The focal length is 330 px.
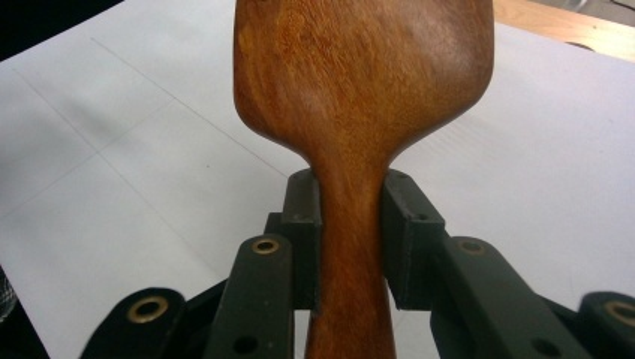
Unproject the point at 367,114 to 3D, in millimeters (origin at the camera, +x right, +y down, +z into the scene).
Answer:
(12, -16, 80)

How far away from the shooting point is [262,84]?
8.3cm

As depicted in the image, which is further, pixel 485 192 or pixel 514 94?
pixel 514 94

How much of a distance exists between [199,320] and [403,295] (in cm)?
4.4

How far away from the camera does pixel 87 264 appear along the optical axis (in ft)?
0.82

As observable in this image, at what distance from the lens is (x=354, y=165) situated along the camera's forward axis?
0.263 ft

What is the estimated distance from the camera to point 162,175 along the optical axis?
29.1 cm

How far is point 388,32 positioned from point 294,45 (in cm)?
2.3

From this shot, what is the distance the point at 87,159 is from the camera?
310 millimetres

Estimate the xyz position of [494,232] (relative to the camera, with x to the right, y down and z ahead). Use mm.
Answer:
(128, 39, 233)

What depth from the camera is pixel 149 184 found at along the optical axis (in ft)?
0.94

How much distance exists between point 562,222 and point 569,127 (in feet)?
0.32

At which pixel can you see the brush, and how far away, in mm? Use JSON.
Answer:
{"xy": [363, 81], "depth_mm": 79}

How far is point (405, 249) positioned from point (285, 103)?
4.4cm

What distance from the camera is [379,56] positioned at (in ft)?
0.26

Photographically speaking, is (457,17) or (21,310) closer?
(457,17)

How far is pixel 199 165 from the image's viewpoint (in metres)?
0.29
